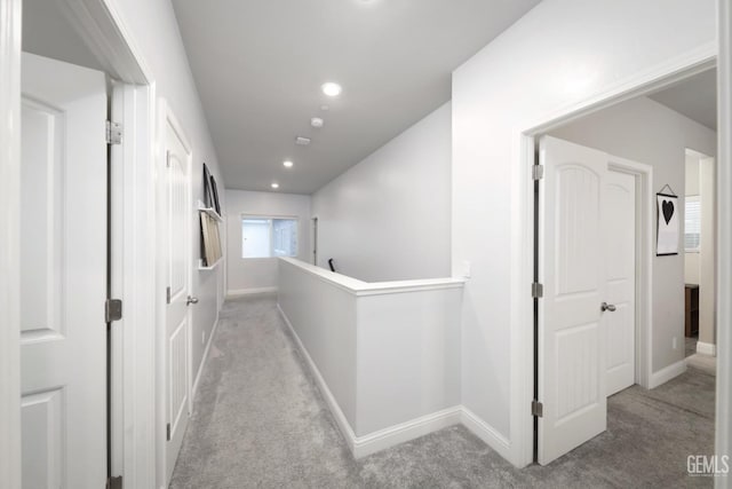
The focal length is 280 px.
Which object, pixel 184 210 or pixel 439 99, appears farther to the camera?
pixel 439 99

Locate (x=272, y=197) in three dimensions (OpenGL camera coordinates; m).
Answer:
(-2.47, 1.24, -7.38)

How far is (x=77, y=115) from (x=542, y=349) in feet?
8.29

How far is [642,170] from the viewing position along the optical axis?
250 cm

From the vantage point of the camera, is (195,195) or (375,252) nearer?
(195,195)

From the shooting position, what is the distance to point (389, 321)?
6.01 ft

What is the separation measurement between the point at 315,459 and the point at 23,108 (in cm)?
210

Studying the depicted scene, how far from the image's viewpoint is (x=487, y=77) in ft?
6.20

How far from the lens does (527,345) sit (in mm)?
1680

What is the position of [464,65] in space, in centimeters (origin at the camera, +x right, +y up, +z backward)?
(74, 133, -208)

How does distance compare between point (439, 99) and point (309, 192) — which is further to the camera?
point (309, 192)

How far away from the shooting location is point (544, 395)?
5.52ft

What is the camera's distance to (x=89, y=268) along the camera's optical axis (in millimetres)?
1087

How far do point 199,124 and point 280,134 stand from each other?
3.32 feet

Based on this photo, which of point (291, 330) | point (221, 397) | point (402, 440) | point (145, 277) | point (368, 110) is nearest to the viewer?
point (145, 277)

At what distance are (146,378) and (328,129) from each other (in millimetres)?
2958

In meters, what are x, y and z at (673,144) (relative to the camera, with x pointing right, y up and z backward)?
(3.04, 0.99, -2.75)

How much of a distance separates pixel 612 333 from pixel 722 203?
2.75 m

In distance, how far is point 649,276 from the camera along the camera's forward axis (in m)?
2.54

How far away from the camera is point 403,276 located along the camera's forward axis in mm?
3520

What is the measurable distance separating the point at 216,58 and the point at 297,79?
1.97ft

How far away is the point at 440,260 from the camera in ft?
9.45

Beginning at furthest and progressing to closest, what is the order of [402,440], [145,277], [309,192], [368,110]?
[309,192], [368,110], [402,440], [145,277]
